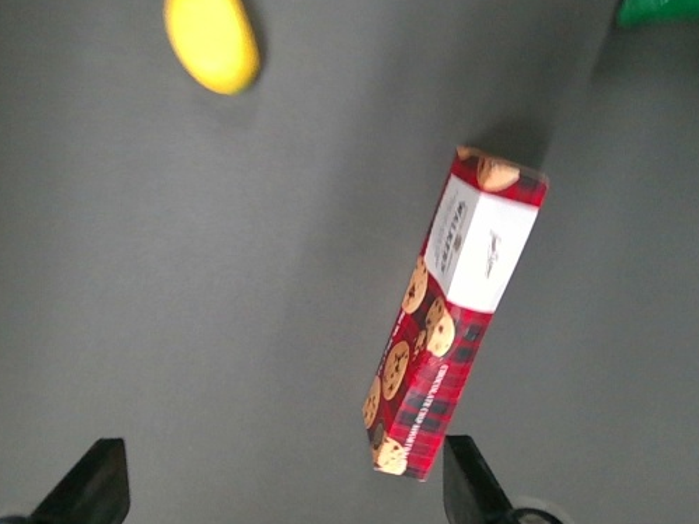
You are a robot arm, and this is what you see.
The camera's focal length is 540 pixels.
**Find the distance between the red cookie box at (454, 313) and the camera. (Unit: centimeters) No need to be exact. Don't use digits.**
Thirty-six centimetres

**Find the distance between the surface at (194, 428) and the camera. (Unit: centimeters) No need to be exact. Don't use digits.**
Fifty-one centimetres

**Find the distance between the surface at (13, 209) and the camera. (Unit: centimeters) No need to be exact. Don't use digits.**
Forty-four centimetres

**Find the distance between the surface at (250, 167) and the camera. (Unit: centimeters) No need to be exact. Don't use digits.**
Forty-three centimetres

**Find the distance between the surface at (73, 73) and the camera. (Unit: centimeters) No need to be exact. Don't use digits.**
Forty-one centimetres

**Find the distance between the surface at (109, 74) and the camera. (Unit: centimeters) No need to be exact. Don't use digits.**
Forty-one centimetres

